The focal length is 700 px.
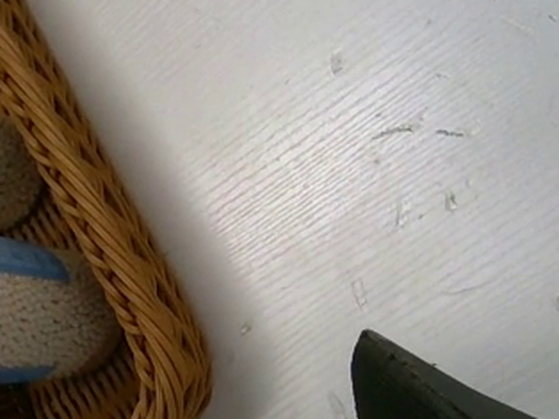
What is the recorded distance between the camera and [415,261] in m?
0.287

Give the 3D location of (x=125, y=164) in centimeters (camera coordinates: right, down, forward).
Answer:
(-7.5, -2.2, 33.4)

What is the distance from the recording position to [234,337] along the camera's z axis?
0.999ft

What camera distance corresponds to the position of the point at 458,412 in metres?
0.103

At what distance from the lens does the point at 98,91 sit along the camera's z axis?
0.346m

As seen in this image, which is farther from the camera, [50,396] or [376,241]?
[50,396]

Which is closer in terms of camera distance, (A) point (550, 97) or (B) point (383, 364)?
(B) point (383, 364)

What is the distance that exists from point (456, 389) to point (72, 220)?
0.191 m

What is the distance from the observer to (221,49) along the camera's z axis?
1.076 feet

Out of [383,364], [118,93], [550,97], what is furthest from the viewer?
[118,93]

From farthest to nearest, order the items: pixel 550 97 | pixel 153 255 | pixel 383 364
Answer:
pixel 153 255, pixel 550 97, pixel 383 364

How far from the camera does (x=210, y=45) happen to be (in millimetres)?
330

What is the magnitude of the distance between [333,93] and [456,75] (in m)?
0.049

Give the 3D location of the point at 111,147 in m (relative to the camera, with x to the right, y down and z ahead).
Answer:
(-0.083, -0.031, 0.338)

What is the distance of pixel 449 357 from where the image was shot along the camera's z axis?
277 mm

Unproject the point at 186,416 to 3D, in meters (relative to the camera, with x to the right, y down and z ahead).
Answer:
(-0.038, 0.084, 0.276)

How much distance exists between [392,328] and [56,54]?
0.218 meters

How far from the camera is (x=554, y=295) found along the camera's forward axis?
0.270 meters

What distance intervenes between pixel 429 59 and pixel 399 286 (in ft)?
0.302

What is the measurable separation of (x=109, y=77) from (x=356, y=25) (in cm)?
12.2

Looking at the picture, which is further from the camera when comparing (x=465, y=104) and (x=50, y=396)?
(x=50, y=396)

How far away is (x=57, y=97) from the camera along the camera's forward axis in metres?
0.331

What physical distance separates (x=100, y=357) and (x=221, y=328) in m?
0.056
